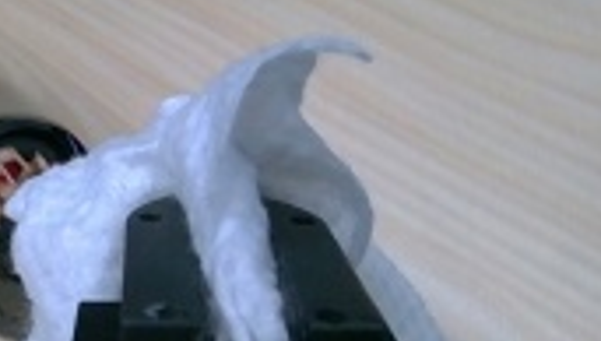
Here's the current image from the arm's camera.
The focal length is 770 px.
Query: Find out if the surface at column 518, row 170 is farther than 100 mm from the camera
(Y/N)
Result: Y
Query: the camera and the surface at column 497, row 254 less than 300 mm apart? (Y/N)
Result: Y
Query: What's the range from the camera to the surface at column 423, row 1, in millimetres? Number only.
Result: 256
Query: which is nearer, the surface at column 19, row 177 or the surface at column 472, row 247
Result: surface at column 19, row 177
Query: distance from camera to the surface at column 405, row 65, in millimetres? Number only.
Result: 238
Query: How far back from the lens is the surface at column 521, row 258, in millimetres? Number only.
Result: 194
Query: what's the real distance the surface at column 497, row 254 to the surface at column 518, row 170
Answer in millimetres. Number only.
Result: 27
